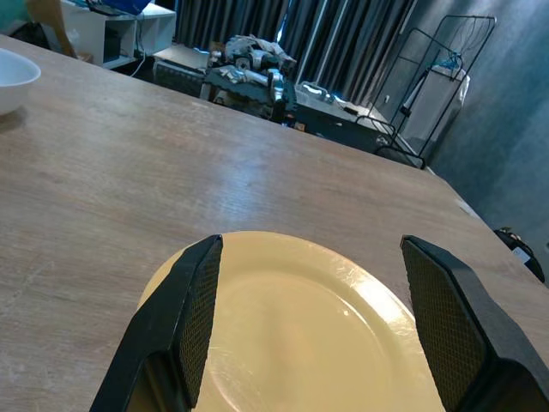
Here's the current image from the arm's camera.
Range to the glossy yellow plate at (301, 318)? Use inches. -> Around 10 in.
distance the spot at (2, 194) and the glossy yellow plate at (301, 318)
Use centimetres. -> Around 25 cm.
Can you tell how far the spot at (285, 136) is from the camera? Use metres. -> Around 0.62 m.
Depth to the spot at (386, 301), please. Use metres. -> Around 0.29 m.
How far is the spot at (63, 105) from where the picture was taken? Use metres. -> Around 0.44 m.
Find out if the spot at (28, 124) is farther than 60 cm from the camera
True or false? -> False.
